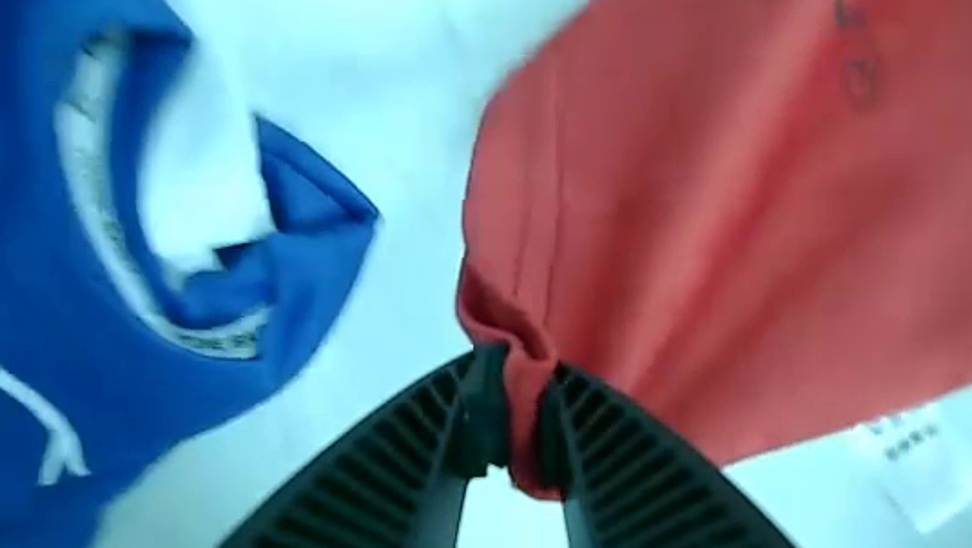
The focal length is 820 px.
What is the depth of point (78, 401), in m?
0.206
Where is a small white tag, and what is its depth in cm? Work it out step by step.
Pixel: (933, 474)
Edges: (883, 488), (958, 433)
Apparent span = sqrt((958 - 883)^2 + (488 - 433)^2) = 93 px
True span: about 2.7 cm
Depth = focal length * true span / apparent span = 820 * 2.7 / 93 = 23.8 cm
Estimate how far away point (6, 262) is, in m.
0.188
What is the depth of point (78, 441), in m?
0.216
